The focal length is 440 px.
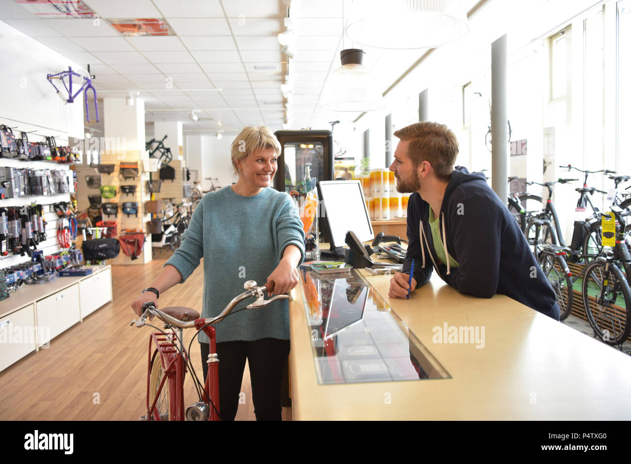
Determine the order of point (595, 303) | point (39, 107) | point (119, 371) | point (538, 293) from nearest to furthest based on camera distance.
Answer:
point (538, 293) → point (119, 371) → point (595, 303) → point (39, 107)

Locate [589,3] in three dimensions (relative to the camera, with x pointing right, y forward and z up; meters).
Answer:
(2.99, 4.83, 2.50)

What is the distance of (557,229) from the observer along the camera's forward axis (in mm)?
5215

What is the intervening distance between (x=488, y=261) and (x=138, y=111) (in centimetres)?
935

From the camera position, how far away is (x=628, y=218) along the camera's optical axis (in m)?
4.72

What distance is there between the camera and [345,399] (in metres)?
0.93

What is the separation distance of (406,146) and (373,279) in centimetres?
66

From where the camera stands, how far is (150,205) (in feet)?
31.8

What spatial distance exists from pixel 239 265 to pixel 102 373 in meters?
2.48

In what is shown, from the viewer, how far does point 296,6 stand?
499 centimetres

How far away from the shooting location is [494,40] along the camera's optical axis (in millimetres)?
5629

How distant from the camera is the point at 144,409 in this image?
2.99m

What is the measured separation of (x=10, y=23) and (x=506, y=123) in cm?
604

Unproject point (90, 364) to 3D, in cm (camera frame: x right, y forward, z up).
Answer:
(-195, 384, -115)

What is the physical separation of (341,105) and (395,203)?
1049 millimetres

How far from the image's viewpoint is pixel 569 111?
594 cm

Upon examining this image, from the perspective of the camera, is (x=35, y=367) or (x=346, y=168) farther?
(x=346, y=168)

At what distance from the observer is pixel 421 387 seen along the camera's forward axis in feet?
3.21

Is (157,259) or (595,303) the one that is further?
(157,259)

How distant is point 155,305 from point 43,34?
5780 millimetres

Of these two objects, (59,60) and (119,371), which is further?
(59,60)

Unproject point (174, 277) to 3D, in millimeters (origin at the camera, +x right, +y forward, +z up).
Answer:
(-572, 1802, -186)

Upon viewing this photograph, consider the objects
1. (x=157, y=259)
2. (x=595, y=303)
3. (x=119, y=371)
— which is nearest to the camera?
(x=119, y=371)
